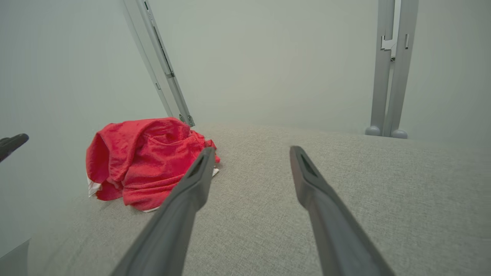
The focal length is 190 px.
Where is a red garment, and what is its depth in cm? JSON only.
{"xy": [144, 151], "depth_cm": 30.1}
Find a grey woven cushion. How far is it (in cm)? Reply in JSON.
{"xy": [409, 184], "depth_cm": 21.9}
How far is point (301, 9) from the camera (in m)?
0.563
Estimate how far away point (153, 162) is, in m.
0.301
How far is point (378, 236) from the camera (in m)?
0.176
